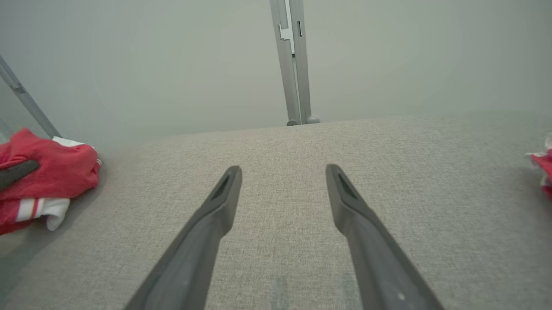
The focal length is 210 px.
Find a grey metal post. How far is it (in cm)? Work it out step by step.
Position in the image: (293, 64)
Endpoints: (279, 63), (307, 59)
Apparent size = sqrt((307 - 279)^2 + (63 - 59)^2) = 28 px
Actual size ≈ 7.7 cm
Depth = focal length * actual size / apparent size = 210 * 7.7 / 28 = 57.8 cm
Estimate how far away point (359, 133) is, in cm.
31.8
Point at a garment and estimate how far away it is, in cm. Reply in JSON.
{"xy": [51, 172], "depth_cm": 23.3}
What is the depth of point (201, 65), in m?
0.614
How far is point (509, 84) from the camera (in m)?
0.513
